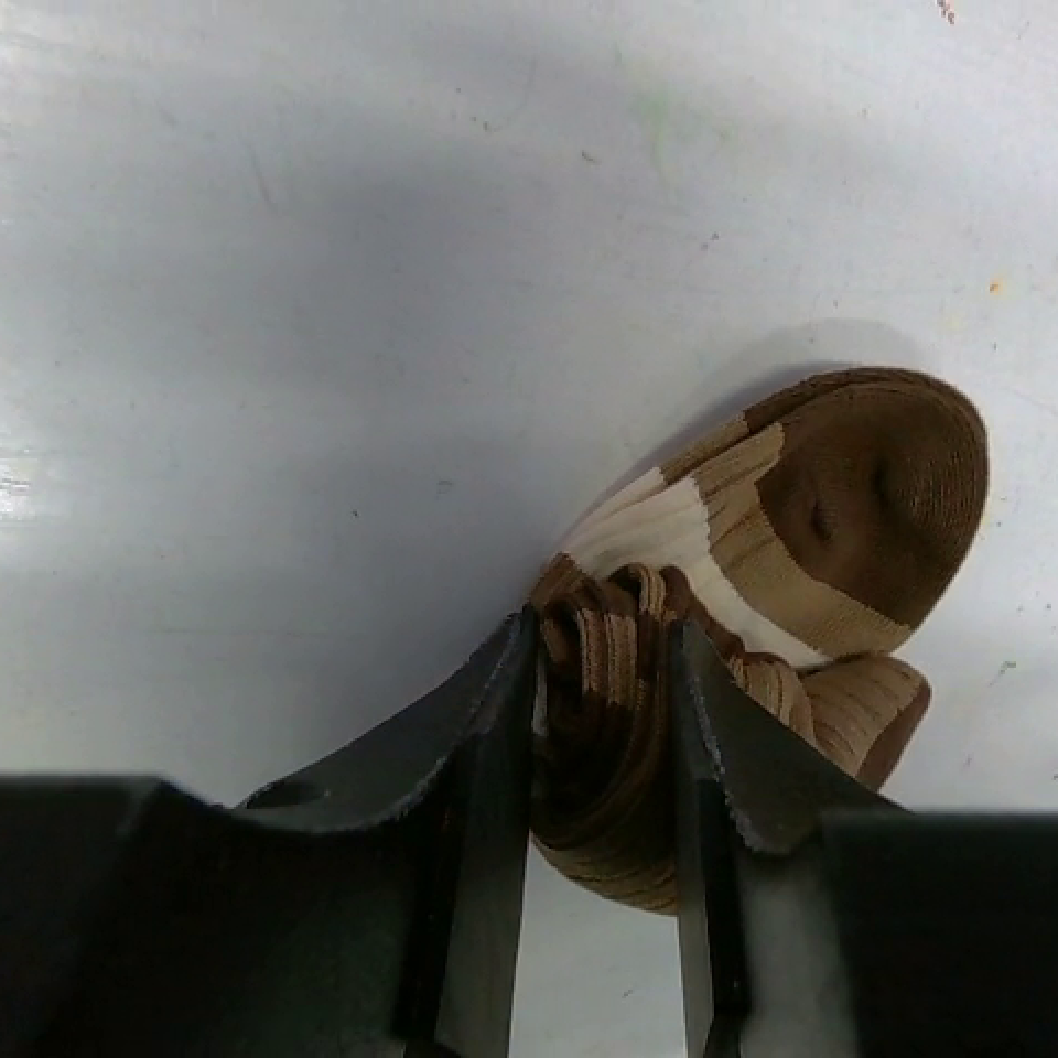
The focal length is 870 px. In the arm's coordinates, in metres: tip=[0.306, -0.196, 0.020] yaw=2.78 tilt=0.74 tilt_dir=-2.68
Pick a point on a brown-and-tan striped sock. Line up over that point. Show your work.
Brown-and-tan striped sock: at (810, 530)
Spot straight below the gripper: (608, 637)
Gap right in the image ≈ 0.045 m
Gap up in the image ≈ 0.011 m
Image right, in the arm's axes = (cos(yaw), sin(yaw)) = (cos(2.78), sin(2.78)) = (-0.935, 0.354)
Image up, in the arm's axes = (-sin(yaw), cos(yaw)) = (-0.354, -0.935)
Move = gap right · image right + gap up · image up = 0.045 · (-0.935, 0.354) + 0.011 · (-0.354, -0.935) = (-0.046, 0.006) m
Goal = tip + move = (0.306, -0.196) + (-0.046, 0.006) = (0.260, -0.190) m
Length of the move = √((-0.046)² + 0.006²) = 0.046 m
Already lined up (within 0.02 m)? 0.046 ≥ 0.02, so no
